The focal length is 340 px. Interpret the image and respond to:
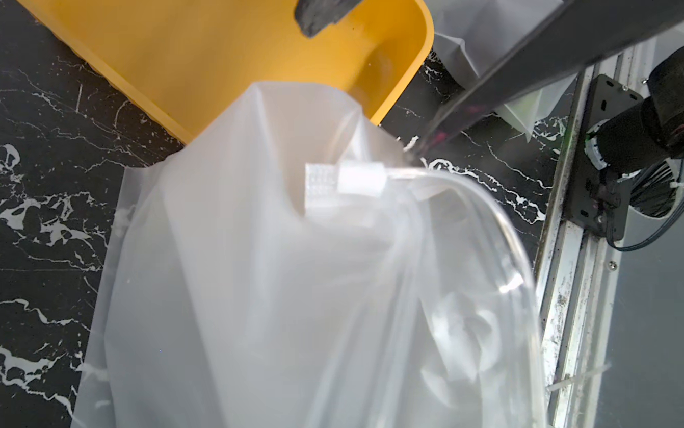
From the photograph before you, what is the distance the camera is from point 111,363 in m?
0.252

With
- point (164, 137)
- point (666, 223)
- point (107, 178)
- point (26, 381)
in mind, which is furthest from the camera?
point (666, 223)

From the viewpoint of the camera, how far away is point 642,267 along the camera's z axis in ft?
1.327

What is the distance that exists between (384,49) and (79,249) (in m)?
0.343

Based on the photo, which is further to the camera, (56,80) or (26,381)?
(56,80)

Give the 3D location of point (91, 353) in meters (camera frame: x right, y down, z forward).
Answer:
(-0.200, 0.104, 0.253)

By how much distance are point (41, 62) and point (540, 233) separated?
20.69 inches

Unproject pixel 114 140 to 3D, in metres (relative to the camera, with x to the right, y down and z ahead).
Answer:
(-0.209, -0.063, 0.306)

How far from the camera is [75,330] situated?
255 millimetres

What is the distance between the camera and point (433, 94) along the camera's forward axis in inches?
15.90

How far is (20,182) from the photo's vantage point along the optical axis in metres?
0.277

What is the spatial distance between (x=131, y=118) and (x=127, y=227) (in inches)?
3.91

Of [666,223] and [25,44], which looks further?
[666,223]

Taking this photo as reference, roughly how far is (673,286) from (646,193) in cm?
10.2

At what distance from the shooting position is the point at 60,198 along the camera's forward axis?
0.281 metres

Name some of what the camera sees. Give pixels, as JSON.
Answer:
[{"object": "slider", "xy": [361, 177]}]

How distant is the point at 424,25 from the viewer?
0.328 meters

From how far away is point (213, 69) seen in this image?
0.341 metres
